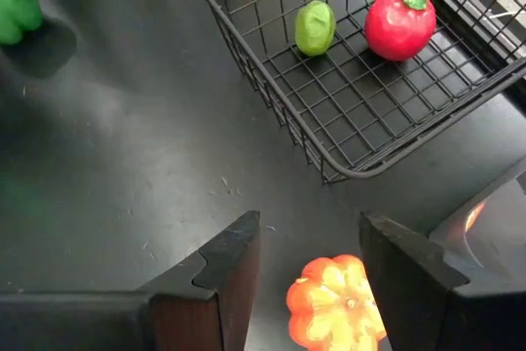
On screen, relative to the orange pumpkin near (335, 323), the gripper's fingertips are higher.
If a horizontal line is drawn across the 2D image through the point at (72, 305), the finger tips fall above it.
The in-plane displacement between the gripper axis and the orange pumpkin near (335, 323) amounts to 2.2cm right and 11.8cm down.
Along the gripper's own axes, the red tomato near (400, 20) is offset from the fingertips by 9.7cm right, 8.6cm up and 24.1cm forward.
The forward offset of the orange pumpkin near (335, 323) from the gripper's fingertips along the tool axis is 7.6cm.
